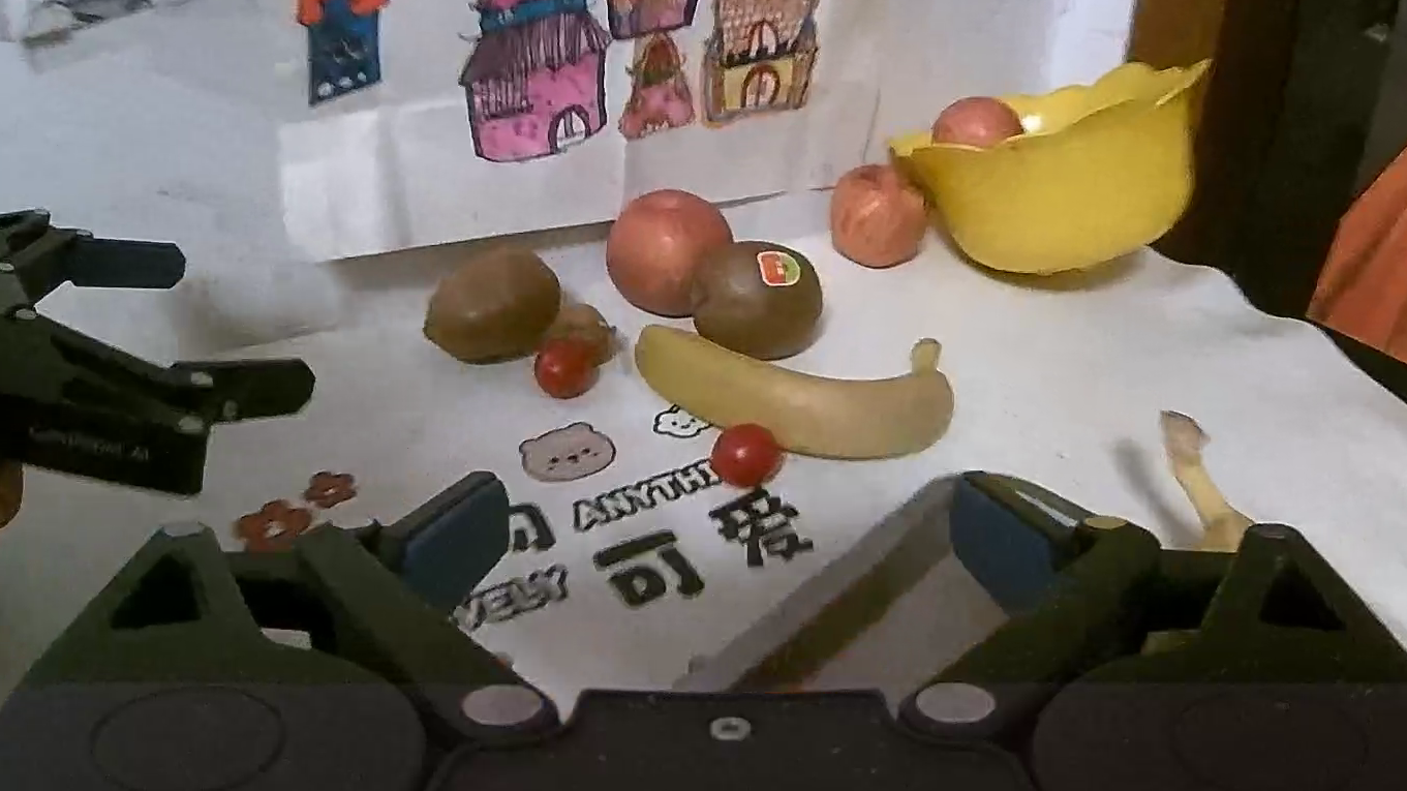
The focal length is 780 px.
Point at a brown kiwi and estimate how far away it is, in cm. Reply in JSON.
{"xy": [759, 299], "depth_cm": 35.6}
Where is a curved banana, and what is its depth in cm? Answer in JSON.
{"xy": [816, 416], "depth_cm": 31.0}
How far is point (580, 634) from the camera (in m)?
0.229
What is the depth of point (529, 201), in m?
0.394
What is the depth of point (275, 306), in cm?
34.1
